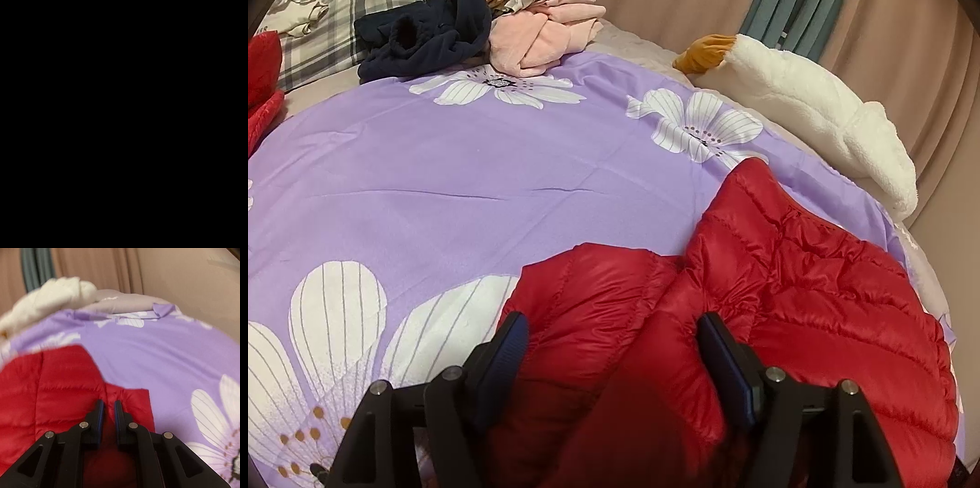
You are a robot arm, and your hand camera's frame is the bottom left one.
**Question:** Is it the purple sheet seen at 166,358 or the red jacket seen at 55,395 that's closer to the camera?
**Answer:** red jacket

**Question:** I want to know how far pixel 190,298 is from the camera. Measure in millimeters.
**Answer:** 611

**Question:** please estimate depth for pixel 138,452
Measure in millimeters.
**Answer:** 52

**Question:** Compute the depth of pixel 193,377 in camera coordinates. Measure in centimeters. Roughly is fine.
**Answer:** 13

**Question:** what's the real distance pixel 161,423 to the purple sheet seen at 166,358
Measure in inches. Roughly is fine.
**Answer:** 4

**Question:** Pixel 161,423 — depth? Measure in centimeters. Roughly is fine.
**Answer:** 9

